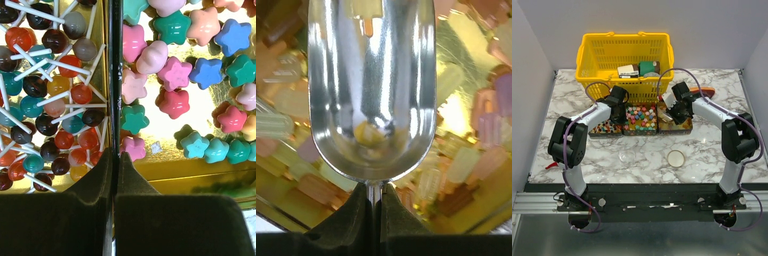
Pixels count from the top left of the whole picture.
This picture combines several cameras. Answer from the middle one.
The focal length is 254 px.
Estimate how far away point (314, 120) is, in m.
0.120
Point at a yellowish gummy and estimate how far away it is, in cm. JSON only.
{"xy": [366, 133], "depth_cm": 12.4}
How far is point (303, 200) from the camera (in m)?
0.169
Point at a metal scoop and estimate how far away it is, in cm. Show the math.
Pixel: (370, 84)
Edges: (308, 102), (435, 102)
Size in pixels = 435 - 308 = 127 px
Physical size ~ 6.1 cm
Distance from the camera = focal length * physical size / size in pixels = 254 * 6.1 / 127 = 12.2 cm
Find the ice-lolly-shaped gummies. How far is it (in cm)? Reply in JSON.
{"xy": [502, 96], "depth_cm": 15.9}
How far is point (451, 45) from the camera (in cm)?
14.3
